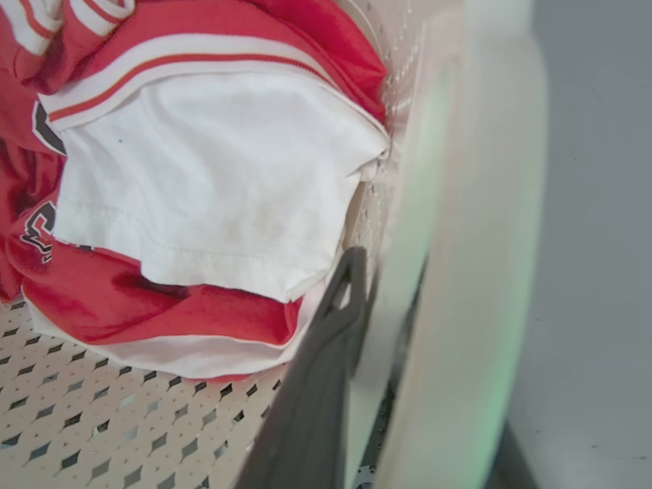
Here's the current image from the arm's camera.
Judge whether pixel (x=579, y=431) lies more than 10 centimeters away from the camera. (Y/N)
Y.
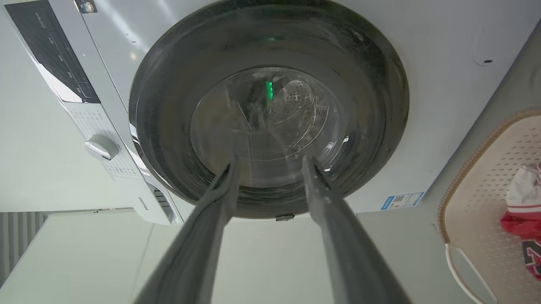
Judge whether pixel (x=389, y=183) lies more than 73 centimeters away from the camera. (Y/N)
N.
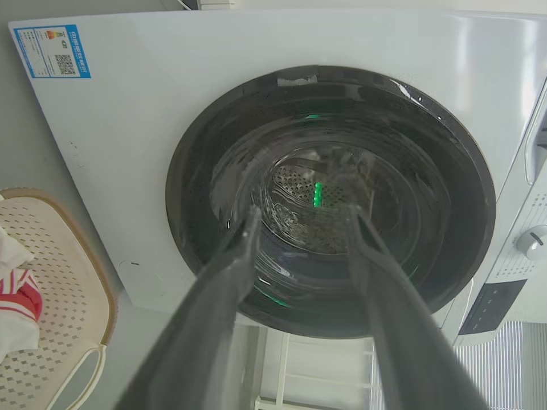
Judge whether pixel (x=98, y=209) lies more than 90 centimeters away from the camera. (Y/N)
N.
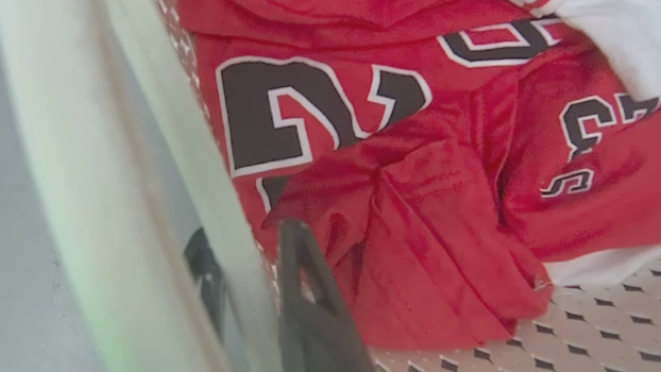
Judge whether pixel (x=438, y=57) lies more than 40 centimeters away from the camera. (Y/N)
N.
